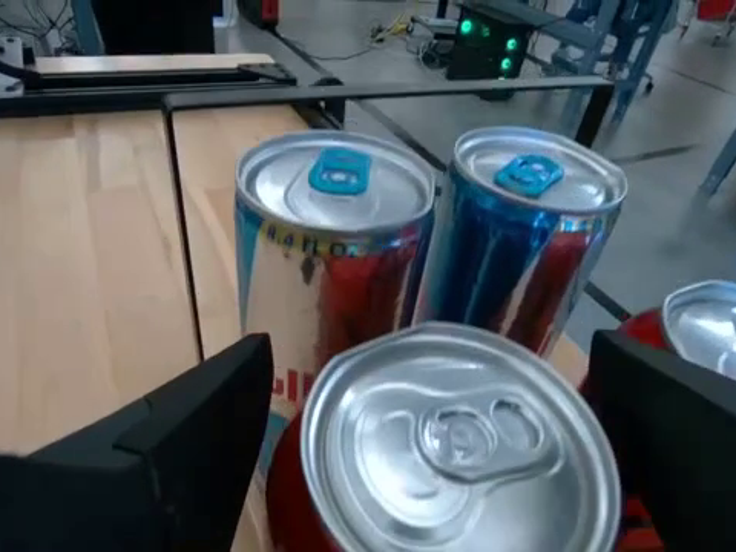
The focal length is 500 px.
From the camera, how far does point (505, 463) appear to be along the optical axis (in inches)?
3.18

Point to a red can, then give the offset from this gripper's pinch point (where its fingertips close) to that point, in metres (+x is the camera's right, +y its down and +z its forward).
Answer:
[443,445], offset (0.000, 0.010, -0.027)

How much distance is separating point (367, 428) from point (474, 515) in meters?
0.02

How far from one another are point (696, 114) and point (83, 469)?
14.672ft

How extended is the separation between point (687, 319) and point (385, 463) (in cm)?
8.8

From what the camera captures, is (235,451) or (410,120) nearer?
(235,451)

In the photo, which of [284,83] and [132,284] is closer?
[132,284]

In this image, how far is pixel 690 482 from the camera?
74 millimetres

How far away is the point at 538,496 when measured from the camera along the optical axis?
3.08 inches

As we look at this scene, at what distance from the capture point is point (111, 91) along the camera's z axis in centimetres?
54.0

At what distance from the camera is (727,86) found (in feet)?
13.82

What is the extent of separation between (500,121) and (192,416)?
10.593 feet

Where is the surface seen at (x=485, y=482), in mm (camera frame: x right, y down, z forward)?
(19, 33, 79)

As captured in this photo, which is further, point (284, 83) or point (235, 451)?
point (284, 83)

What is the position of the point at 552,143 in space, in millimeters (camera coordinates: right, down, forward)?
(60, -43, 159)

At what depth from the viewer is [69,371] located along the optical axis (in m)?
0.28

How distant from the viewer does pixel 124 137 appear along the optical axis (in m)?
0.50

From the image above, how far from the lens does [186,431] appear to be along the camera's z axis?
0.223 ft
